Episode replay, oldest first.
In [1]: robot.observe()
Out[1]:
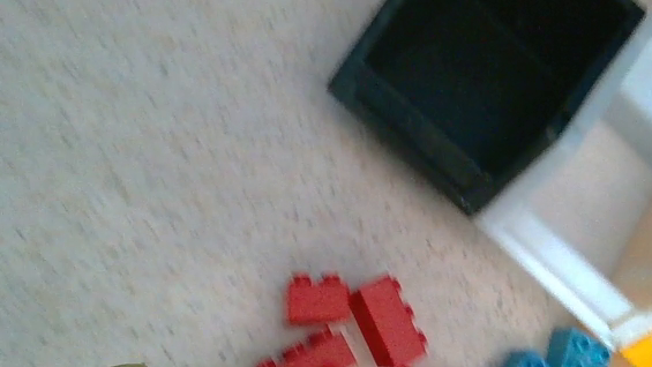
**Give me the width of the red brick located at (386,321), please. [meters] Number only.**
0.031

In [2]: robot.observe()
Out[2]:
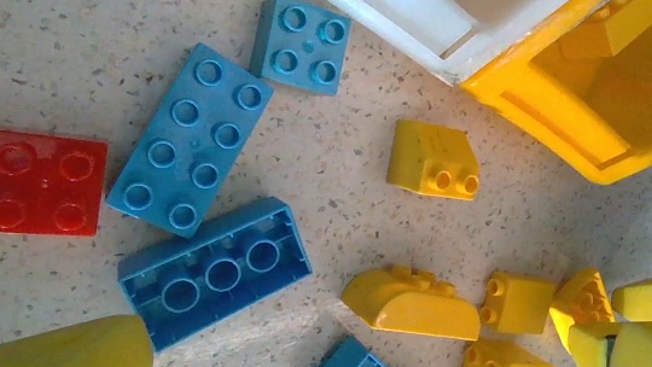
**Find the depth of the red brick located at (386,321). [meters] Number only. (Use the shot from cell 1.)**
0.235

